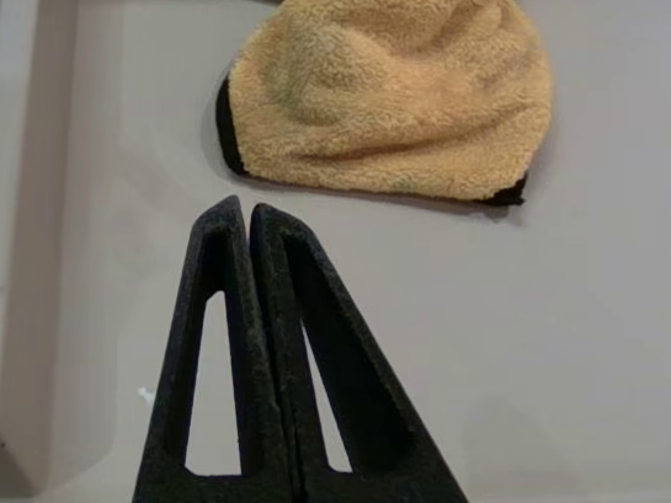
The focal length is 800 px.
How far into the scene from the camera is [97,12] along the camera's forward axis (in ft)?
1.174

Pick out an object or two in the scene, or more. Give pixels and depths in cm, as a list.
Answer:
- mustard-yellow towel (389, 48): 31.5 cm

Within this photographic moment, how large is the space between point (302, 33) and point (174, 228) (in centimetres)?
8.9

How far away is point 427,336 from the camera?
290 millimetres

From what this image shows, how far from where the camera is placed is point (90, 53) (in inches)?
13.55

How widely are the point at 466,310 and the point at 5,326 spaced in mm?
163

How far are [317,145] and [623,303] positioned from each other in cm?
12.5

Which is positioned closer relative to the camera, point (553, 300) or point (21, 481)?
point (21, 481)

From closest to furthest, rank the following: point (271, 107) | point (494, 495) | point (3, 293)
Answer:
point (3, 293) → point (494, 495) → point (271, 107)

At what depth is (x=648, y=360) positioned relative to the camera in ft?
0.975

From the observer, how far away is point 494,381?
284 mm

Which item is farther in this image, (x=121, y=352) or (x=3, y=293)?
(x=121, y=352)

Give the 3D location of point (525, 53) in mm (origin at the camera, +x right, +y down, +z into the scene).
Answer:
(75, -81, 341)

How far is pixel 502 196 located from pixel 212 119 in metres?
0.120

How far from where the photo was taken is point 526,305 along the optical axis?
30.2cm

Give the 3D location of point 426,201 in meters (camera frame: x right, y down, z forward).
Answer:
(0.034, -0.020, 0.322)

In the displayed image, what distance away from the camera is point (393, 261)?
305mm

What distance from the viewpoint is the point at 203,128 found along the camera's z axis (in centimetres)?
32.7
